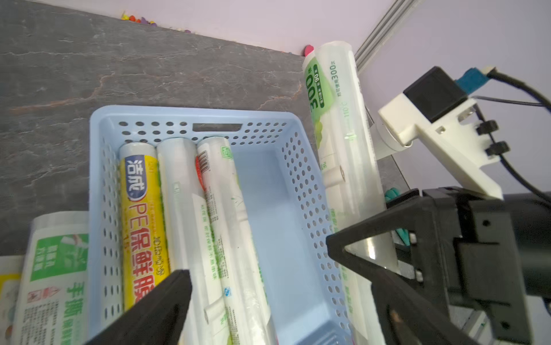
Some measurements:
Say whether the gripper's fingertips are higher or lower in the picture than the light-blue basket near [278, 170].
Lower.
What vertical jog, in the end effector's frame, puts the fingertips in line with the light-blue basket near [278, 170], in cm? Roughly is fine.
7 down
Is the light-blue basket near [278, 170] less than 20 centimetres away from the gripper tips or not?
Nope.
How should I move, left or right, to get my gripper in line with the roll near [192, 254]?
left
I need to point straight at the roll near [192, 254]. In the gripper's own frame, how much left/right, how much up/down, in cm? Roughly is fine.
9 left; 8 down
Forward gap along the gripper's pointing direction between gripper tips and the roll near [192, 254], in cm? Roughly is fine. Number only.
9
